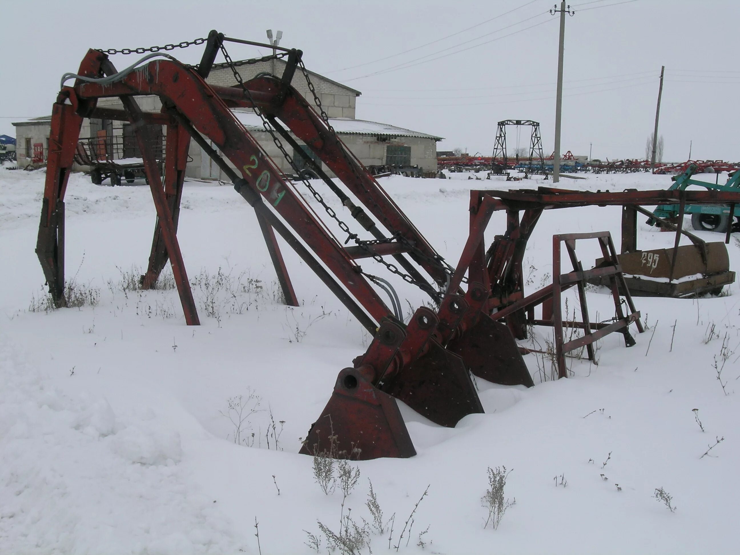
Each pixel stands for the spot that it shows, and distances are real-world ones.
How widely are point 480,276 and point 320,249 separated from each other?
172 centimetres

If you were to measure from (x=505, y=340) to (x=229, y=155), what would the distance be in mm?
2681

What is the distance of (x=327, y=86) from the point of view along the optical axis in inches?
1278

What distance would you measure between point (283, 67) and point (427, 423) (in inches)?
1123

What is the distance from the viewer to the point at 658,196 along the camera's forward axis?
4.84m

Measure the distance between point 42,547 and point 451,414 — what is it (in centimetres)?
260

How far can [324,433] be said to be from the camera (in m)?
3.60

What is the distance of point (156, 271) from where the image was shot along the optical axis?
7.29 metres

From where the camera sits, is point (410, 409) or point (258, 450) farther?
point (410, 409)

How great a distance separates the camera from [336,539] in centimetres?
253

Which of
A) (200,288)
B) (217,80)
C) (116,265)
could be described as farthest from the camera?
(217,80)

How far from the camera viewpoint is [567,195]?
5.12 m

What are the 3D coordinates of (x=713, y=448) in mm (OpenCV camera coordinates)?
(1959, 973, 3387)

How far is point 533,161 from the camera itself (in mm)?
57656

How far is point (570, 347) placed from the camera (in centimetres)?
470

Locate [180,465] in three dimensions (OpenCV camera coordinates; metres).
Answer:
(-1.01, 1.00, 3.17)

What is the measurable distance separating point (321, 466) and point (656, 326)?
418 centimetres

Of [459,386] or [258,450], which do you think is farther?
[459,386]

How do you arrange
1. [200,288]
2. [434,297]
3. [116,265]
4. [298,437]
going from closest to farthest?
[298,437], [434,297], [200,288], [116,265]

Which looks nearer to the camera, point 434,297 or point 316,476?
point 316,476

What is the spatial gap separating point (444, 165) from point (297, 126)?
42.1 metres

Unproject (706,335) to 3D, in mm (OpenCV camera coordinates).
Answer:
(3038, 527, 5367)

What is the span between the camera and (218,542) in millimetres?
2594
